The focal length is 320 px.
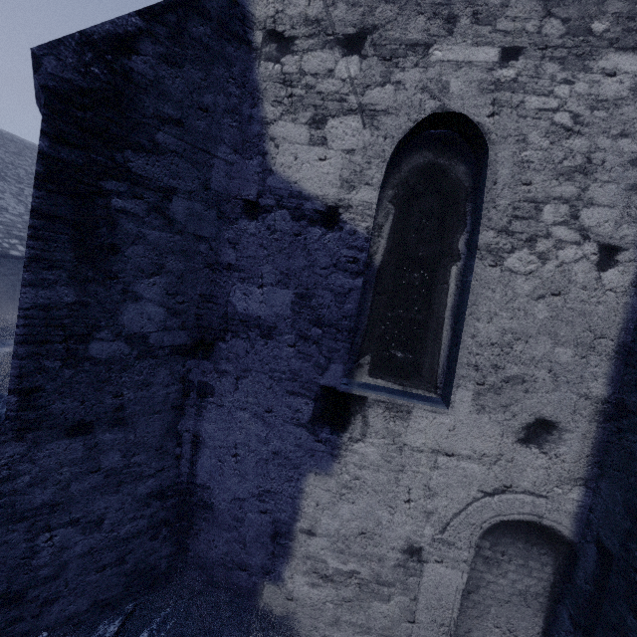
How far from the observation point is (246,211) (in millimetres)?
3107

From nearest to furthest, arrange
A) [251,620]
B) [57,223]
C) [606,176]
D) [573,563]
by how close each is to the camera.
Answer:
[57,223]
[606,176]
[573,563]
[251,620]

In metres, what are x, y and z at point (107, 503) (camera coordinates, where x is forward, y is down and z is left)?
(2.97, 1.72, 1.96)

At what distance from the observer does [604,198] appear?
263cm

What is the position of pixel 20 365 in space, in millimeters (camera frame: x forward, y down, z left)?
(2357, 350, 2206)

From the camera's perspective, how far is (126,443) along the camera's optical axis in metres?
2.98

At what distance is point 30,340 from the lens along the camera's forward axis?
2.37 metres

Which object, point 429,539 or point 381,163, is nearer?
point 381,163

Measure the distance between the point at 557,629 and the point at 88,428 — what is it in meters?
4.62

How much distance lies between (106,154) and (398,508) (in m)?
3.99

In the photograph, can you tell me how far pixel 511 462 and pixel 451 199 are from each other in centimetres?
253

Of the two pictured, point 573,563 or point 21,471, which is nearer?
point 21,471

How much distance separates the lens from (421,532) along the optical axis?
122 inches

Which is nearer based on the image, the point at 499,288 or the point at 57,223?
the point at 57,223

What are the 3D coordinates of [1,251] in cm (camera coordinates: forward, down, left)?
(1248, -263, 1242)

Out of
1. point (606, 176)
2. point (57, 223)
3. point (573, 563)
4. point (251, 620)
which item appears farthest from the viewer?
point (251, 620)

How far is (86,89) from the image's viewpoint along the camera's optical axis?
90.6 inches

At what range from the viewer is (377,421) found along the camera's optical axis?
121 inches

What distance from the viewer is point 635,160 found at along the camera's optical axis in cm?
258

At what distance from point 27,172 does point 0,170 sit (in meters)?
1.65

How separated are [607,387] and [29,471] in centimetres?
482

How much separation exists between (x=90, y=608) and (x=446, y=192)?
5250mm

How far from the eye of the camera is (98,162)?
244 cm
